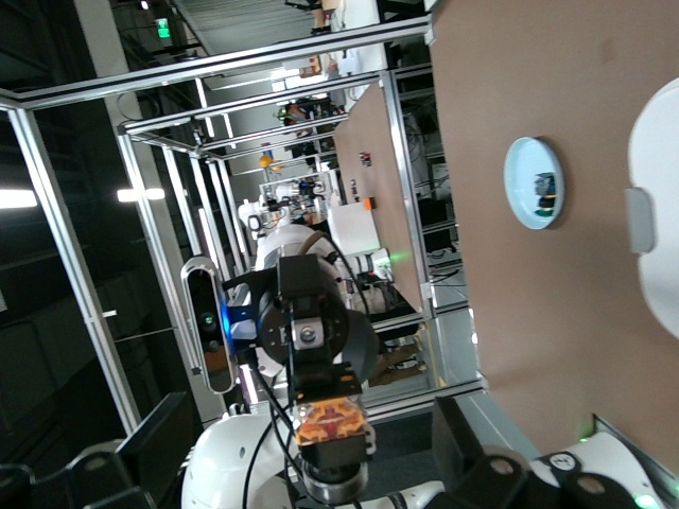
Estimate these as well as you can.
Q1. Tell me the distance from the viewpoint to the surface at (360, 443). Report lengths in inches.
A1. 8.1 in

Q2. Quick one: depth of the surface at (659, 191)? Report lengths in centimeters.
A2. 36.4 cm

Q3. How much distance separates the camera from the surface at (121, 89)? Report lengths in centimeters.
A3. 111.9 cm

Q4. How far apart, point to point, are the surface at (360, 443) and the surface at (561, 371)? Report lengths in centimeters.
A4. 83.8 cm

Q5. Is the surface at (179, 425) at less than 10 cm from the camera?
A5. nope

